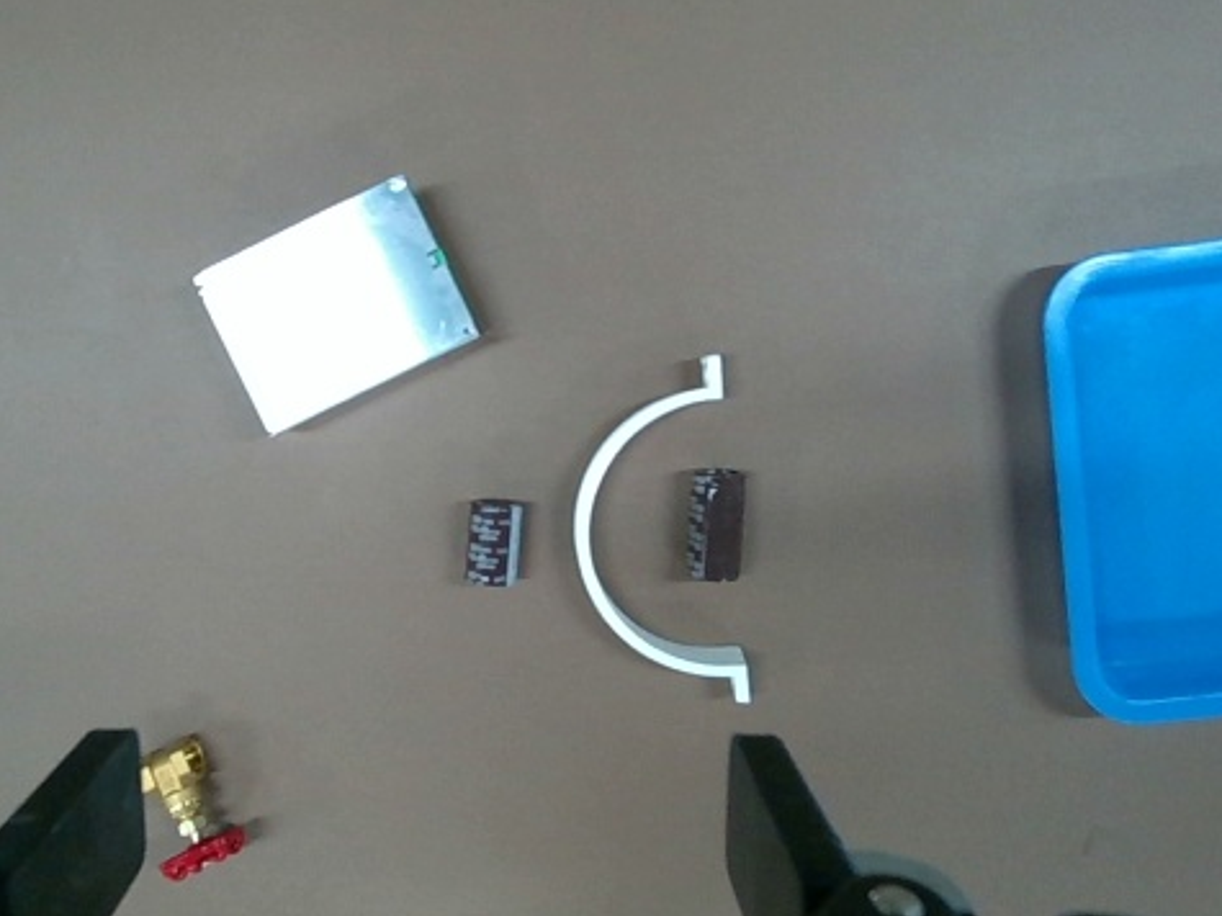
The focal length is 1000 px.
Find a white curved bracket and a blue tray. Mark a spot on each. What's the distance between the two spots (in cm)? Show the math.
White curved bracket: at (703, 659), depth ≈ 57.4 cm
Blue tray: at (1176, 348), depth ≈ 56.6 cm
Gap in the image plane ≈ 32.4 cm
Depth gap = 57.4 − 56.6 = 0.8 cm
Distance = √(gap in the image plane² + depth gap²) = √(32.4² + 0.8²) = 32.4 cm
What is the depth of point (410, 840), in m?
0.607
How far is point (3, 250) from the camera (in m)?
0.593
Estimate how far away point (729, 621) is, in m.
0.590
